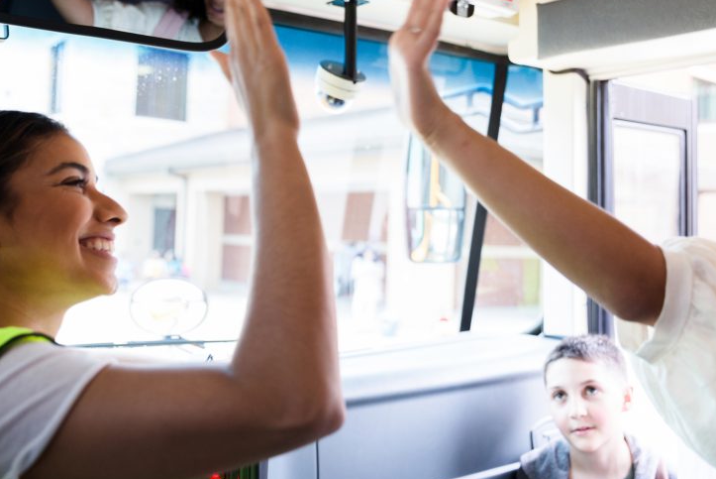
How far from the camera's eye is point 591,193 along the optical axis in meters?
2.90

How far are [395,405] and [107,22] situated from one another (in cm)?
148

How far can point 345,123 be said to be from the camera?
2983mm

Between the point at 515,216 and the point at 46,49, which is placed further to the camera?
the point at 46,49

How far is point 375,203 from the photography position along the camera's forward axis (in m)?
3.14

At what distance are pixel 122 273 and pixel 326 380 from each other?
78.2 inches

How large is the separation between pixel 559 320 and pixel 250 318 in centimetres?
238

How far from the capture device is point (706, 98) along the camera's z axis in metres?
4.88

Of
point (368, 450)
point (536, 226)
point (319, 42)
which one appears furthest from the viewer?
point (319, 42)

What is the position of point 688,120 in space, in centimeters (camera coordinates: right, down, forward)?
(131, -47, 311)

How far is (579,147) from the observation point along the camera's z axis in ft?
9.47

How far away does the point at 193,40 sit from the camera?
49.7 inches

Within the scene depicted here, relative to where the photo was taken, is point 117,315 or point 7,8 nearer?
point 7,8

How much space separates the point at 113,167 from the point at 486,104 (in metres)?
1.48

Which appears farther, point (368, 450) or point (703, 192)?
point (703, 192)

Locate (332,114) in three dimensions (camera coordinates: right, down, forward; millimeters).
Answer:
(-93, -455, 2930)

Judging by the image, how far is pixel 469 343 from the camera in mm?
2939

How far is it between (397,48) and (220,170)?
5.95ft

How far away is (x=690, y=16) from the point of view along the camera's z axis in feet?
7.36

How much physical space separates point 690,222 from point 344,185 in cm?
135

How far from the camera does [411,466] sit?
2.38 m

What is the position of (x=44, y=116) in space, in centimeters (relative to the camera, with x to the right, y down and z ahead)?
(-46, -18, 122)

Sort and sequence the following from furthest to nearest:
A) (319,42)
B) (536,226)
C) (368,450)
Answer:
(319,42) → (368,450) → (536,226)
